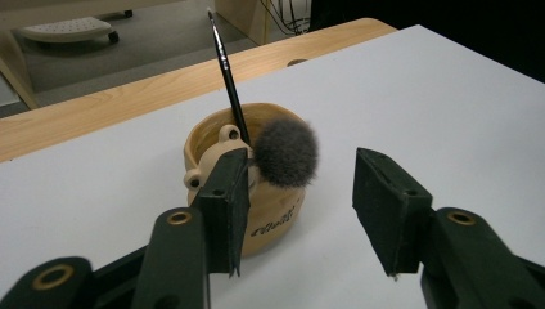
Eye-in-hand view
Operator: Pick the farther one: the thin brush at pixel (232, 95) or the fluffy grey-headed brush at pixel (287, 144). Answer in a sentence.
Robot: Of the two, the thin brush at pixel (232, 95) and the fluffy grey-headed brush at pixel (287, 144), the farther is the thin brush.
